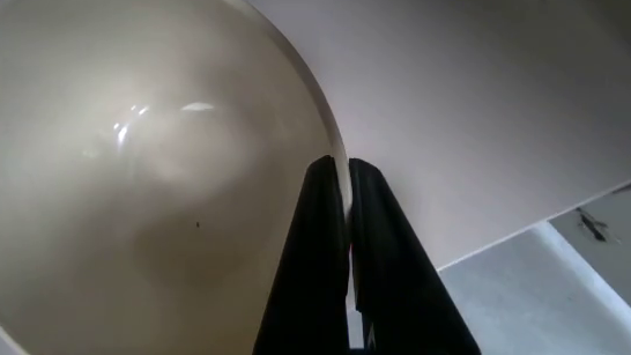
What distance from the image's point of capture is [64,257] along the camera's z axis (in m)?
0.165

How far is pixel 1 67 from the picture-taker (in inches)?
5.54

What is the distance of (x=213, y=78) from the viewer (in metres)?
0.164

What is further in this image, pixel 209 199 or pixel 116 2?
pixel 209 199

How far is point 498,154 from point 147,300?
17.2 centimetres

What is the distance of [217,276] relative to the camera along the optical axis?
0.174m

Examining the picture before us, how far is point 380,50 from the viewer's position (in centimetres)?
19.8

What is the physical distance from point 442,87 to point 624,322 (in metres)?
0.480

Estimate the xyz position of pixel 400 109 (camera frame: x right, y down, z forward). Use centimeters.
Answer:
(4.3, -3.4, 18.9)

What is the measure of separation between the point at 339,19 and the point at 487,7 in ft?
0.249

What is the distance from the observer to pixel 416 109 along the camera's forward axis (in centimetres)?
18.6

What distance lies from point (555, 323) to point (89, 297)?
0.538 metres

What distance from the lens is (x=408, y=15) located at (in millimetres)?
195

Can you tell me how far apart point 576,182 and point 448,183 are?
1.97 inches

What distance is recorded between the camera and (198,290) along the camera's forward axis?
17.3 centimetres

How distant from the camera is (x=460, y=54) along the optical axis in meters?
0.181

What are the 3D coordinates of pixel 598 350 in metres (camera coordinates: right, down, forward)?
(0.353, 0.217, 0.466)

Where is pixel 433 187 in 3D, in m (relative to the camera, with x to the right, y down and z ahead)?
(0.056, 0.005, 0.177)

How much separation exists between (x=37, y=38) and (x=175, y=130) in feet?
0.204

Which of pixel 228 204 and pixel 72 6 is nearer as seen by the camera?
pixel 72 6
